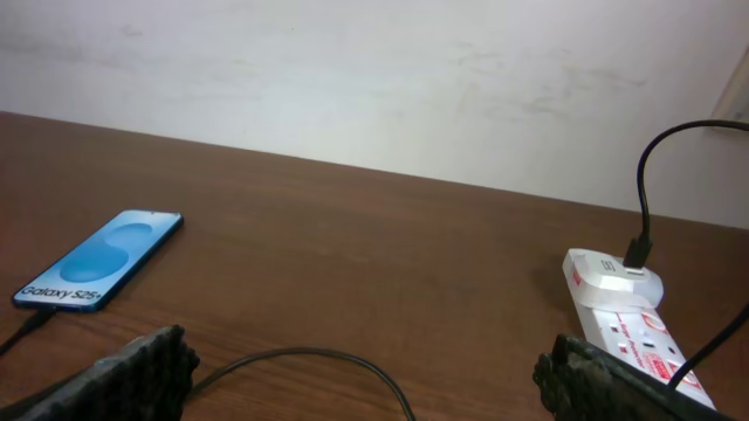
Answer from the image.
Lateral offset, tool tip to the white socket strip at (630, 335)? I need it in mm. 213 mm right.
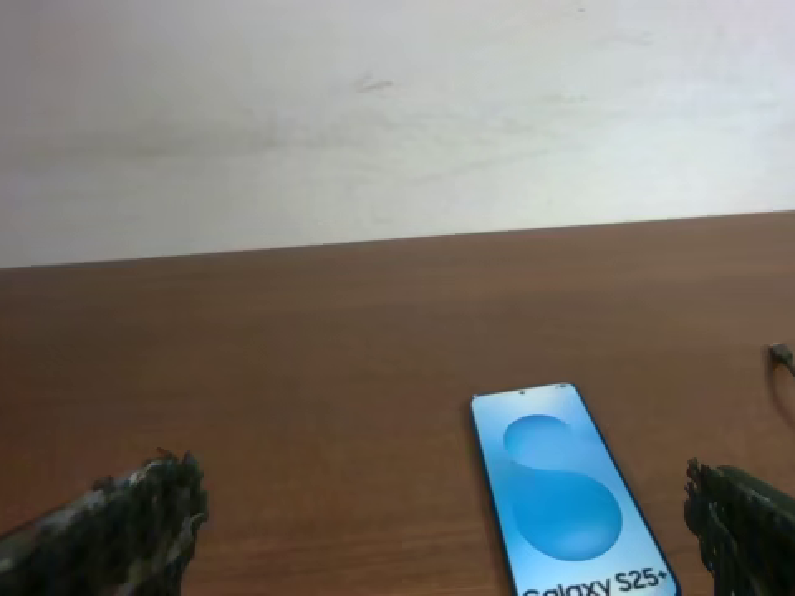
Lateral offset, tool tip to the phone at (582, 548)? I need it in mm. 63 mm right.
